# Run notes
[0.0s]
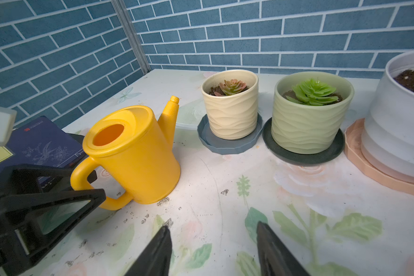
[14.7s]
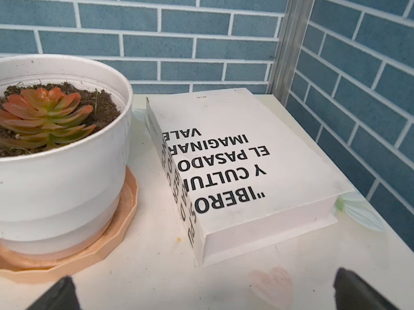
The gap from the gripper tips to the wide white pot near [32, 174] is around 109 millimeters.
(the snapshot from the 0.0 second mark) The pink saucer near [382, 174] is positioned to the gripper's right.
